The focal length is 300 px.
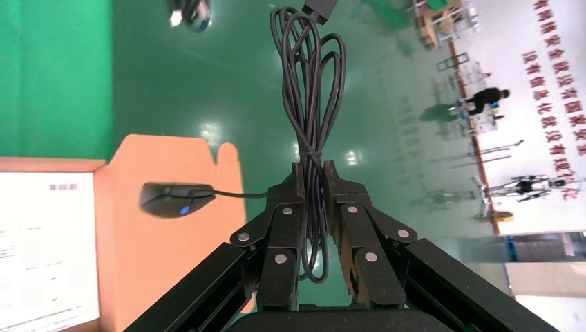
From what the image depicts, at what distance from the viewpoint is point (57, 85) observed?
46.2 cm

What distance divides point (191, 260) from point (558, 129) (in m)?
4.033

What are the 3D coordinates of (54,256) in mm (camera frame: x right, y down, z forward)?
(-331, 120, 411)

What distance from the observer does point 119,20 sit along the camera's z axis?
1.855 ft

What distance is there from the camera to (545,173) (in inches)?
127.78

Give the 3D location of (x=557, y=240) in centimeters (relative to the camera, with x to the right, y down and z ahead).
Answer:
(284.8, 77.0, 324.0)

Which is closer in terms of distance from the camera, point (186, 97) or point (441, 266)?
point (441, 266)

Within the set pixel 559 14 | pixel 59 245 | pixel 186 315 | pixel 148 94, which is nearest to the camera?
pixel 186 315

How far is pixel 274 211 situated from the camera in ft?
0.380

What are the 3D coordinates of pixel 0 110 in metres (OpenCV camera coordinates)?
(-0.397, -0.080, 0.403)

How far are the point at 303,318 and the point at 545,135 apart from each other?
4.178 m

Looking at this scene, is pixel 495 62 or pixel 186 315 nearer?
pixel 186 315

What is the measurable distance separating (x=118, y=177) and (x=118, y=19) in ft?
1.078

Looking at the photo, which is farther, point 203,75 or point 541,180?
point 541,180

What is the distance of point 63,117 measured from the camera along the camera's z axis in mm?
458

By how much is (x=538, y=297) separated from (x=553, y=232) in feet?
2.457

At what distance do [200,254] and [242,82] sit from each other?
0.473 m

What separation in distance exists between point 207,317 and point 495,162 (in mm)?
4136

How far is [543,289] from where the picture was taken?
3.311m

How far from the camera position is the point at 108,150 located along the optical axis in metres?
0.497

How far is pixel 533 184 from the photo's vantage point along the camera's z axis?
10.863 feet

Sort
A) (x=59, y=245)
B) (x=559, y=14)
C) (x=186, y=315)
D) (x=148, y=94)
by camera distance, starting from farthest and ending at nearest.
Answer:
(x=559, y=14)
(x=148, y=94)
(x=59, y=245)
(x=186, y=315)

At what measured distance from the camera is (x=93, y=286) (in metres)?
0.437
